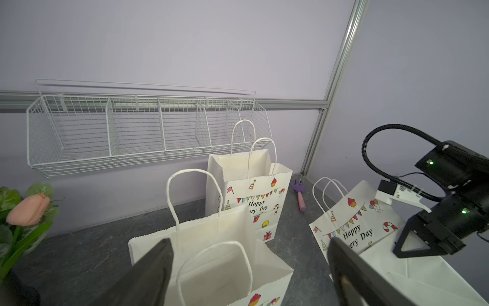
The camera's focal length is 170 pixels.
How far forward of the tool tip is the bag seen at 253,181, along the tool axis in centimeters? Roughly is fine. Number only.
30
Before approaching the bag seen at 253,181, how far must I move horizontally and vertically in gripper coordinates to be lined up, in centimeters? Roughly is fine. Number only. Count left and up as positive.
[-2, -18]
